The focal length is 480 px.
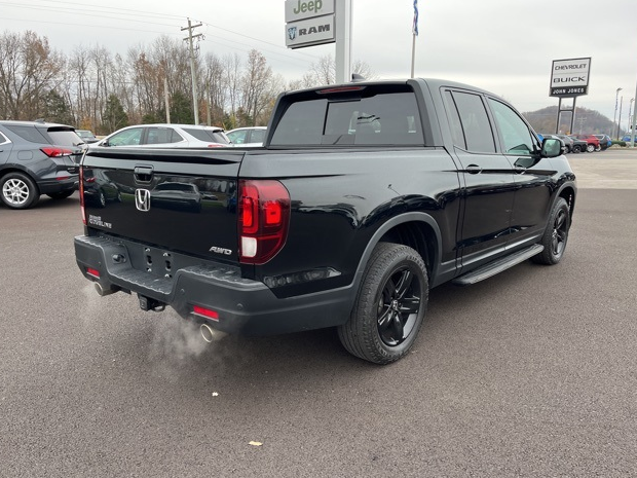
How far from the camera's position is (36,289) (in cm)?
472

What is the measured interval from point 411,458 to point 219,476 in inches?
35.3

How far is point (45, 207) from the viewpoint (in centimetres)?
998

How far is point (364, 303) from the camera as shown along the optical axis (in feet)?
9.39

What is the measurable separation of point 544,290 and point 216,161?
369 cm

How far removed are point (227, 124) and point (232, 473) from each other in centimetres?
5732

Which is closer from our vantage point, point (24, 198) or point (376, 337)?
point (376, 337)

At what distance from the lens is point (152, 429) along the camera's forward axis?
2.51 metres

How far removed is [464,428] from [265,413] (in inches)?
42.1

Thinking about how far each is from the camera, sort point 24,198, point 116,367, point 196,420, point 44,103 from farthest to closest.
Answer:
point 44,103 > point 24,198 > point 116,367 > point 196,420

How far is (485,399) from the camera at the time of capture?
2.77m

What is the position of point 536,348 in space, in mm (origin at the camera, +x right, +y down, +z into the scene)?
(1553, 782, 3420)

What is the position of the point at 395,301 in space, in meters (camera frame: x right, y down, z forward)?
(0.51, 0.42, 3.18)

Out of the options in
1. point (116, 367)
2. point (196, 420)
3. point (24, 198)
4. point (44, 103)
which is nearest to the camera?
point (196, 420)

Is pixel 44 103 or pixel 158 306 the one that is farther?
pixel 44 103

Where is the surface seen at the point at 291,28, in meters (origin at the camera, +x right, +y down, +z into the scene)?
(-0.74, -5.73, 13.09)

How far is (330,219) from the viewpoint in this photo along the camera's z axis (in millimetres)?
2585

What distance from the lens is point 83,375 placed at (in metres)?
3.05

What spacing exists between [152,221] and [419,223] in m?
1.73

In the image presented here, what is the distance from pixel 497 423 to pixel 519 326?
1.48m

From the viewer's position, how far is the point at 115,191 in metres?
3.12

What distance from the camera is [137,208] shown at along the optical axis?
295cm
